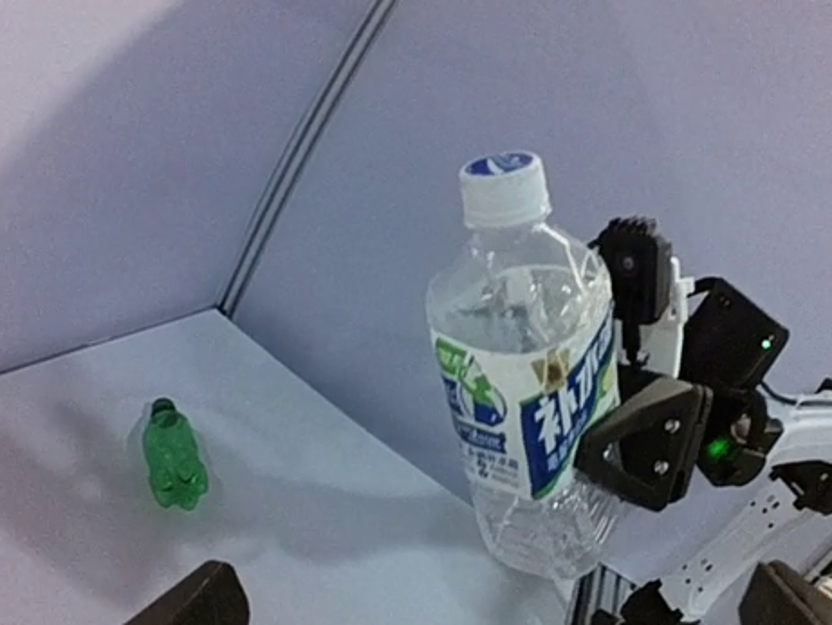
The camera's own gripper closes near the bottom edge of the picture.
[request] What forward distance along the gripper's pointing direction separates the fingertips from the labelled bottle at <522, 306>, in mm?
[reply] Approx. 127 millimeters
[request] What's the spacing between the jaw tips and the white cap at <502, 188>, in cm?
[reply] Approx. 14.1 centimeters
